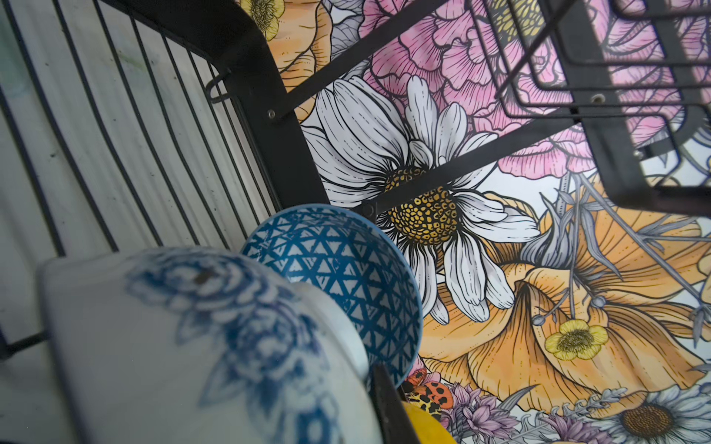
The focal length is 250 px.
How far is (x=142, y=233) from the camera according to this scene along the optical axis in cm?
12.3

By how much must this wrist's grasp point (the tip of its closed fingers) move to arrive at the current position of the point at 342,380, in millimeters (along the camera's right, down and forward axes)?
(0, -21, -40)

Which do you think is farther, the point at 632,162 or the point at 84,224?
the point at 632,162

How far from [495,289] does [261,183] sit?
0.997 feet

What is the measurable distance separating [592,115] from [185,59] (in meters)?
0.265

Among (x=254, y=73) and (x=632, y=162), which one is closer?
(x=632, y=162)

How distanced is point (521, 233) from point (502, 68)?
169 millimetres

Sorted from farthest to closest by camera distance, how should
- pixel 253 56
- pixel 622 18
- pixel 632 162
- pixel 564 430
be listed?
pixel 564 430 > pixel 622 18 > pixel 253 56 > pixel 632 162

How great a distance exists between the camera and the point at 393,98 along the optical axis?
0.284 meters

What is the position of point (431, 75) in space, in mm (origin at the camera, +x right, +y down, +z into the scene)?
(90, -162, 269)

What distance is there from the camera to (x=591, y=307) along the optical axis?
0.299m

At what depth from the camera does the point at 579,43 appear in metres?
0.133

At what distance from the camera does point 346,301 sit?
0.189m

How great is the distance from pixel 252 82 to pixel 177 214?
0.404 ft

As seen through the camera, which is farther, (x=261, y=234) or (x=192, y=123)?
(x=192, y=123)

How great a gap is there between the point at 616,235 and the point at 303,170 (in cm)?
34.1

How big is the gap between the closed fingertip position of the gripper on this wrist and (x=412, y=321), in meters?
0.056

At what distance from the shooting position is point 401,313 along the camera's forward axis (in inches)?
5.81

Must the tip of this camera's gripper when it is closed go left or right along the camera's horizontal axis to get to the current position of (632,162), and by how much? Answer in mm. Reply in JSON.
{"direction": "right", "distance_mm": 155}

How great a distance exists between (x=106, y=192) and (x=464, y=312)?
1.216 ft

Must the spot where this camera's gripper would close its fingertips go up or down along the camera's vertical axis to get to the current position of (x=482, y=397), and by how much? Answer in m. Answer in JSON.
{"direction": "down", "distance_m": 0.176}

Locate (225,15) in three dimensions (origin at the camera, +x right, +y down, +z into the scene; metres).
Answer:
(-0.085, -0.143, 0.173)

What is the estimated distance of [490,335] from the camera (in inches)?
13.35

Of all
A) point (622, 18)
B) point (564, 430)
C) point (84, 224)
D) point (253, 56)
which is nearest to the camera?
point (84, 224)

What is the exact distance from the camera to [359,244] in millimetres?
175

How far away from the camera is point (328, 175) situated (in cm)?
33.0

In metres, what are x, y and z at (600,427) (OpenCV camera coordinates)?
(0.348, 0.246, 0.341)
